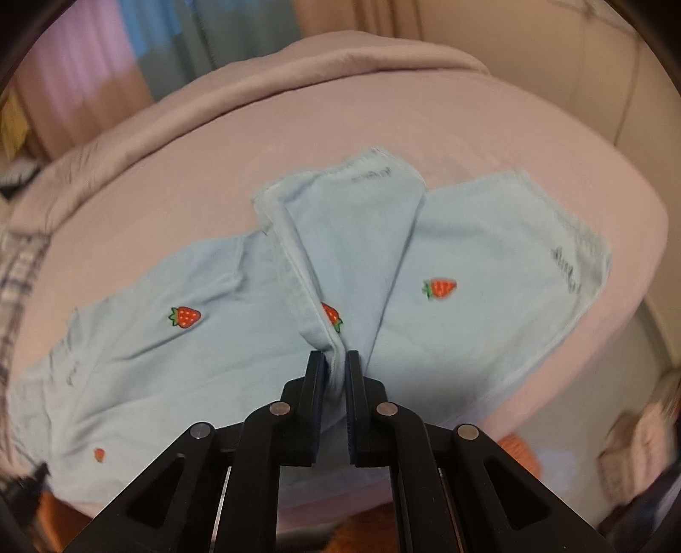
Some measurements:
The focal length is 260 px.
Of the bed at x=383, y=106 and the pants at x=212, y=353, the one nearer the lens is the pants.
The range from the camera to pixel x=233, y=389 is 14.5 centimeters.
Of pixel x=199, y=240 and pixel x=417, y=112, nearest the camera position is pixel x=199, y=240.
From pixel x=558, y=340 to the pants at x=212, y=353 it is 22.8 centimeters.
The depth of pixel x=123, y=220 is 31.8 centimeters.
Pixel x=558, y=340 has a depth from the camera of 12.7 centimeters.
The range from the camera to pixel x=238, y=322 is 16.7 centimeters.
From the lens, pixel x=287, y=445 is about 6.7 centimeters away.
